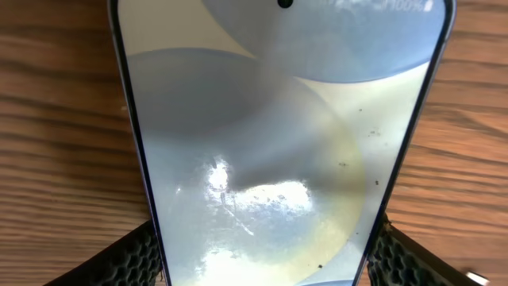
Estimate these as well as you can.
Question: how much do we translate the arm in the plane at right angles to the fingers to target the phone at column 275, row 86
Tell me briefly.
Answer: Just 0.007m to the right and 0.055m up.

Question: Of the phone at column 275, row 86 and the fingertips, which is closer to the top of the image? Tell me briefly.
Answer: The phone at column 275, row 86 is nearer the top of the image than the fingertips.

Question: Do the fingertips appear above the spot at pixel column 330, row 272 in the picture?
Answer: Yes.

